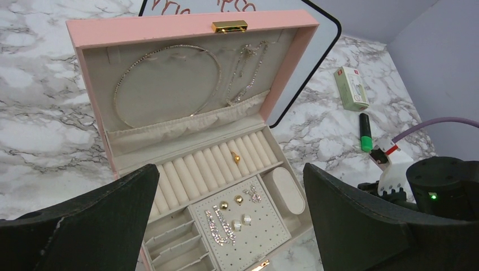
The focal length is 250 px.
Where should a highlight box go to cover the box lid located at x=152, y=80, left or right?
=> left
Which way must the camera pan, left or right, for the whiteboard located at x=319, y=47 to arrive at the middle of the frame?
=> right
